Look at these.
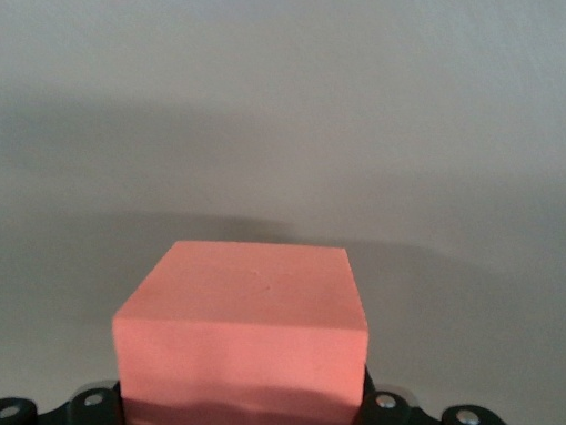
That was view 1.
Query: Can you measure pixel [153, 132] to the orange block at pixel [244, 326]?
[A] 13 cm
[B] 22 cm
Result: [A] 13 cm
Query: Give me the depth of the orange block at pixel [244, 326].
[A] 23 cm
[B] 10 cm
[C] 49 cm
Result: [B] 10 cm
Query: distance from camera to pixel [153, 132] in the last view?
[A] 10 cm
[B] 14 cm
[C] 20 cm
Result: [C] 20 cm
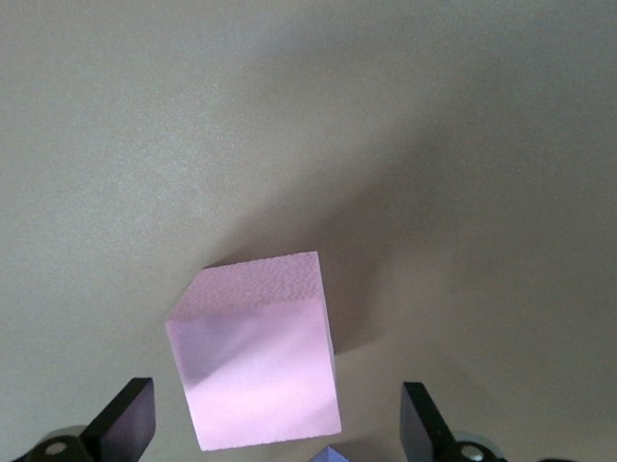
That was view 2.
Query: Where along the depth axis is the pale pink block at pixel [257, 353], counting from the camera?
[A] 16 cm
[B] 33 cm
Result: [A] 16 cm
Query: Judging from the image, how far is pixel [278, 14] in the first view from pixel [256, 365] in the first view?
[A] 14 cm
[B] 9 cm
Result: [A] 14 cm
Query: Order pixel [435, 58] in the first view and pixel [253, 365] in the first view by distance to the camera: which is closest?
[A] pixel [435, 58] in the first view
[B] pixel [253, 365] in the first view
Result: [B] pixel [253, 365] in the first view
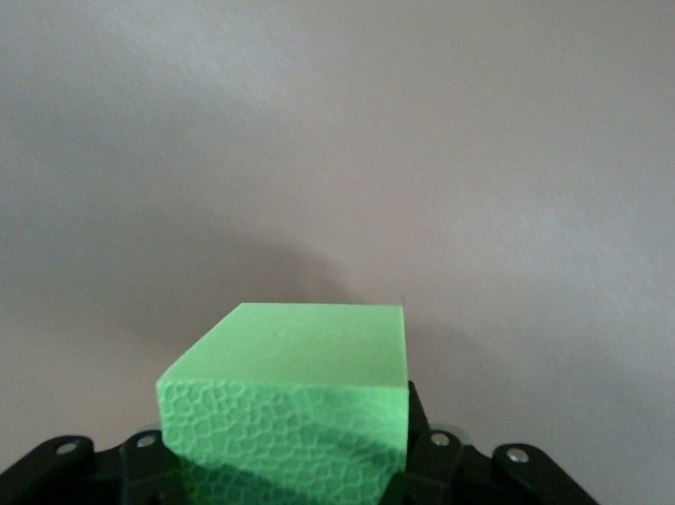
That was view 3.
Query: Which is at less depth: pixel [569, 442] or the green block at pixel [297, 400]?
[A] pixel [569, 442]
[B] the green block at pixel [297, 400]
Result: [B] the green block at pixel [297, 400]
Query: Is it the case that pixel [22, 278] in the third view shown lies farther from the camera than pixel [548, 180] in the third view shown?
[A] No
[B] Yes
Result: [B] Yes
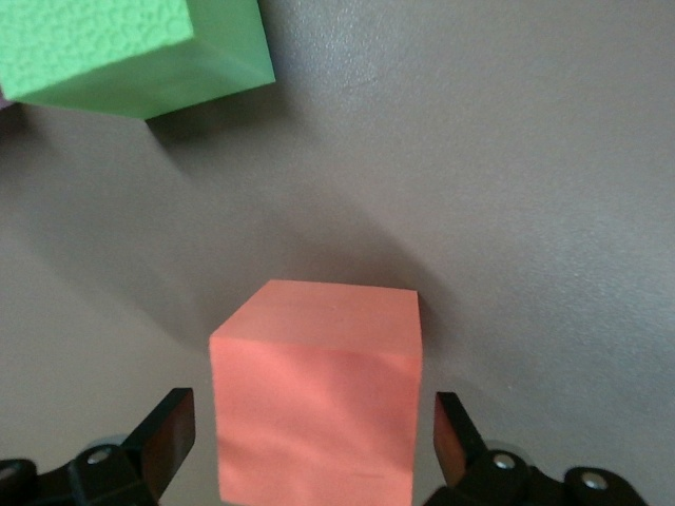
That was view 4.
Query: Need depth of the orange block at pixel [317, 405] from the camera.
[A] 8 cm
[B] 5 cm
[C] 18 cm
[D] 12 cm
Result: [D] 12 cm
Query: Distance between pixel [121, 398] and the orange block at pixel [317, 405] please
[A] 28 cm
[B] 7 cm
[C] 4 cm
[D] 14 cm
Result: [D] 14 cm
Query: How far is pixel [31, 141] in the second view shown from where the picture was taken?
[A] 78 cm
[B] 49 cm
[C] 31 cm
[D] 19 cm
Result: [D] 19 cm
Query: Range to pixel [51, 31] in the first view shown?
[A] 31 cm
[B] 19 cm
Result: [B] 19 cm
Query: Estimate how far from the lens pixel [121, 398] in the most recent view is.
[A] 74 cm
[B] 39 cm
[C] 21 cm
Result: [C] 21 cm
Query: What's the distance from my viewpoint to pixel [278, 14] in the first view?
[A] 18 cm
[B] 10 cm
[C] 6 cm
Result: [A] 18 cm
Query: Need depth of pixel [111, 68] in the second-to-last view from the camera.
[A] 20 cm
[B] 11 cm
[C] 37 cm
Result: [A] 20 cm
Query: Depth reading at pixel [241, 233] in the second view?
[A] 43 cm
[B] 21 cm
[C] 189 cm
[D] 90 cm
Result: [B] 21 cm
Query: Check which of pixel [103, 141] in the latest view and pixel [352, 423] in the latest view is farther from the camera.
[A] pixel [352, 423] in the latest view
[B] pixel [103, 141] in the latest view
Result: [B] pixel [103, 141] in the latest view
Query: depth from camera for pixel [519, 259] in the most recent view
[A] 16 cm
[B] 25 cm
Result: [A] 16 cm
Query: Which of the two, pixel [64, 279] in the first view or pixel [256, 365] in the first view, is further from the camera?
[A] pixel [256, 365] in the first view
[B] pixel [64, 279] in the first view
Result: [B] pixel [64, 279] in the first view
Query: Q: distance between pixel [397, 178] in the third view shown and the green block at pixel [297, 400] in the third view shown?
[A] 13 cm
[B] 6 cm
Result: [A] 13 cm
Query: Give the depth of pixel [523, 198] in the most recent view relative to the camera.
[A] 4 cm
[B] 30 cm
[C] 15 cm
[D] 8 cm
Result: [C] 15 cm
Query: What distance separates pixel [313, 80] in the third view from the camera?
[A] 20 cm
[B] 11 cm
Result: [A] 20 cm
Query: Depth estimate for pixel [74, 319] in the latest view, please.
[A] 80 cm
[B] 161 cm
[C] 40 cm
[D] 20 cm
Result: [D] 20 cm
